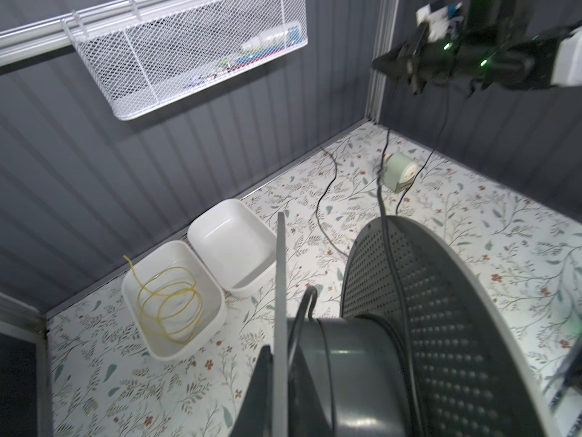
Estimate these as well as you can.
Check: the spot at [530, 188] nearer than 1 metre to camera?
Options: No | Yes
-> Yes
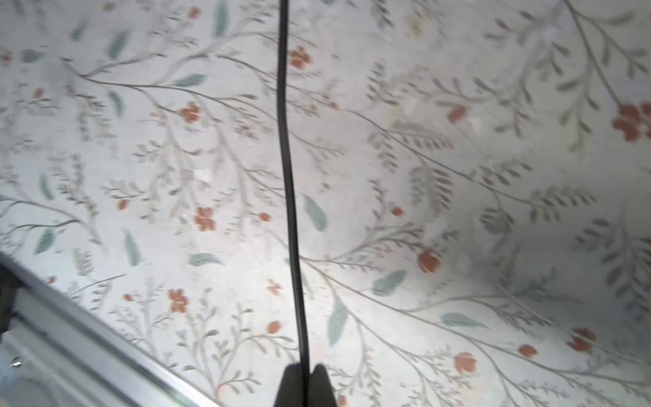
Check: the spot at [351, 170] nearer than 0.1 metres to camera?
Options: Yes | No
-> No
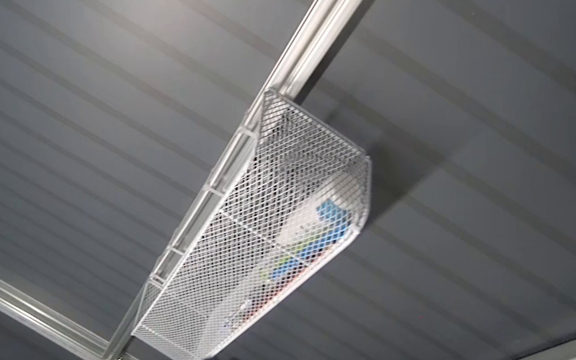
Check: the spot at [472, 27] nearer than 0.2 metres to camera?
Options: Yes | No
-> No
